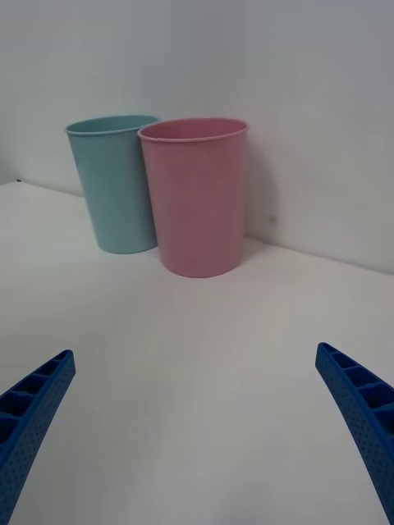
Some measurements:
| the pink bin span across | 145 mm |
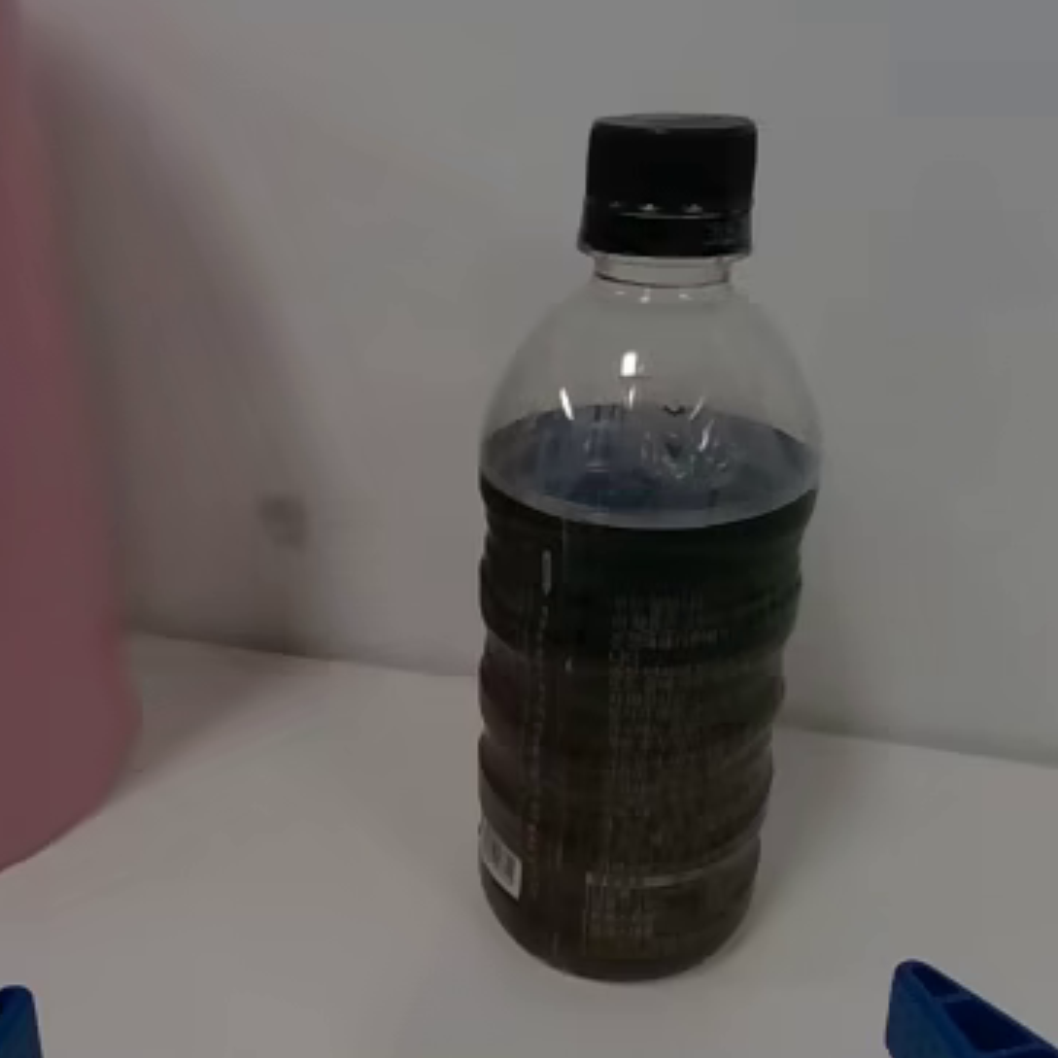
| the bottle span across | 62 mm |
